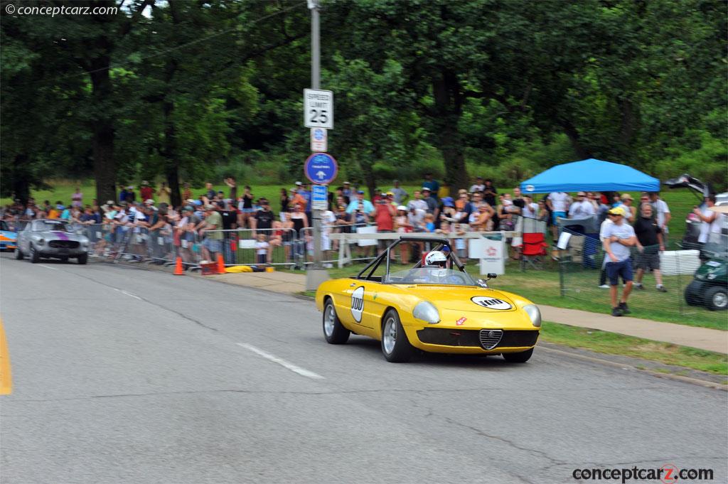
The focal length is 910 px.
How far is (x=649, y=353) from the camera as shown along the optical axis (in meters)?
11.9

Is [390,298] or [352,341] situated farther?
[352,341]

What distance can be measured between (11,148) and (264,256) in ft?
68.8

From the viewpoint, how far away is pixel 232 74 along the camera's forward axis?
36812 mm

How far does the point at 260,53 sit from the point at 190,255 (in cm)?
1446

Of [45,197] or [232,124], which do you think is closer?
[232,124]

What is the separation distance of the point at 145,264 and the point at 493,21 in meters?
13.3

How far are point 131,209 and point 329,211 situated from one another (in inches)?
357

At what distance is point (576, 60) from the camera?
95.0 feet

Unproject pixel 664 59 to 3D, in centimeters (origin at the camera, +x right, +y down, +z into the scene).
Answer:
(877, -533, 2662)

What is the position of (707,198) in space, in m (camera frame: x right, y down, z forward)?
(7.81, -0.99, 20.77)

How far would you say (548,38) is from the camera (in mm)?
27906

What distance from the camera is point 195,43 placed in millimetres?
36906

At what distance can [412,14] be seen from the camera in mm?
27969

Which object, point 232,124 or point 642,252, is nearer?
point 642,252

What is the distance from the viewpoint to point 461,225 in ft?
73.7

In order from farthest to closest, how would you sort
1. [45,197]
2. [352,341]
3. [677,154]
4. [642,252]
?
[45,197], [677,154], [642,252], [352,341]

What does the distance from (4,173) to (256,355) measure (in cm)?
4392

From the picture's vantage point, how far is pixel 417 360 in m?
11.2

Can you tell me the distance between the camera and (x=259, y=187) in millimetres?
62875

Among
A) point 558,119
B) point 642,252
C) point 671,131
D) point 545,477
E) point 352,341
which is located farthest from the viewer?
point 558,119

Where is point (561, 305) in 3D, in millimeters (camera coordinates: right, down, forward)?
(3605, 1169, 16672)

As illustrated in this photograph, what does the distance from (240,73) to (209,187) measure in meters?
10.8
